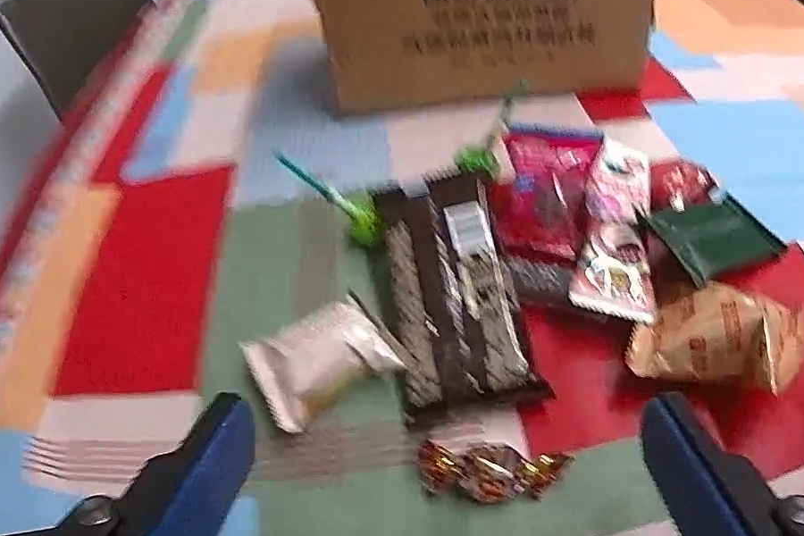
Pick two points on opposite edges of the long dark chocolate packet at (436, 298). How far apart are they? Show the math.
Physical size: about 5.7 cm
Opposite edges: (387, 308), (512, 283)
Apparent size = sqrt((512 - 387)^2 + (308 - 283)^2) = 127 px
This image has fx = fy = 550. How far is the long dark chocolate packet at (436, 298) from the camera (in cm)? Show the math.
Distance from the camera = focal length * physical size / apparent size = 550 * 5.7 / 127 = 24.7 cm
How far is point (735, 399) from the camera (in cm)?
21.8
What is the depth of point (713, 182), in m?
0.300
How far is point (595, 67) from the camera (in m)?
0.374
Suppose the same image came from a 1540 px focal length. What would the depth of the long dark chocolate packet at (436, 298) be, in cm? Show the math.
Distance from the camera = focal length * physical size / apparent size = 1540 * 5.7 / 127 = 69.1 cm
